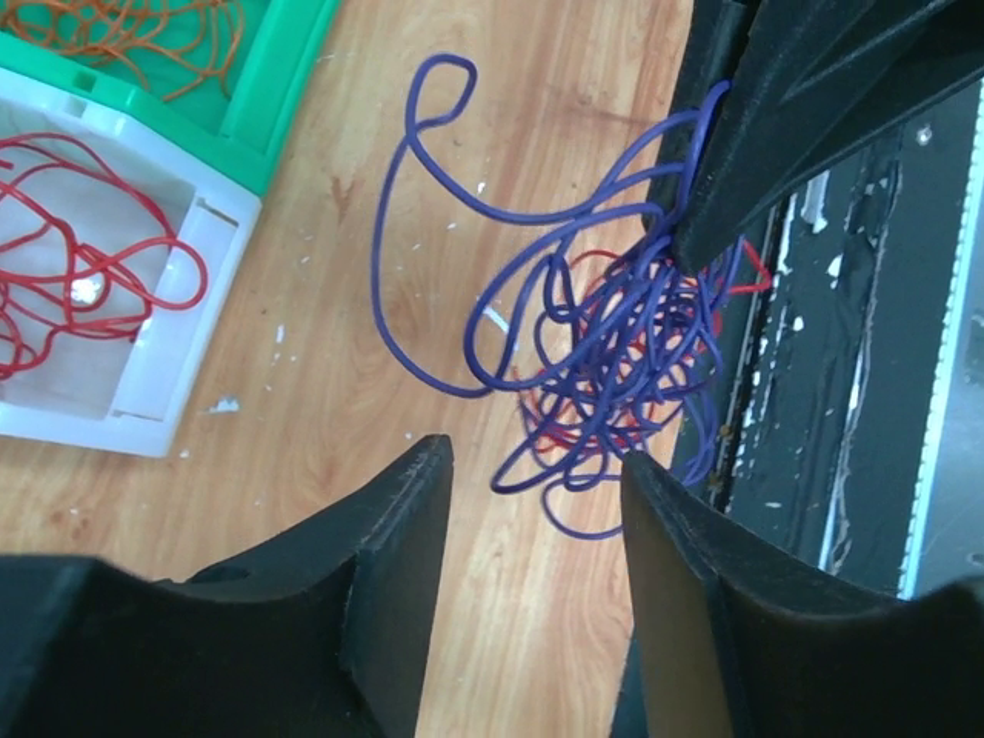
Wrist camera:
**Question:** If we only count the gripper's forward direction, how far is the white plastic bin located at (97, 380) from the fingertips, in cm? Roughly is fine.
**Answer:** 10 centimeters

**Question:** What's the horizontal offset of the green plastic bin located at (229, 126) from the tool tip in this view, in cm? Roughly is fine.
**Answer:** 13 centimeters to the left

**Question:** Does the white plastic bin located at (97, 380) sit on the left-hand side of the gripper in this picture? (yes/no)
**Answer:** Yes

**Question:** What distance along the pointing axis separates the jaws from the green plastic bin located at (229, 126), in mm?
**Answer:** 174 millimeters

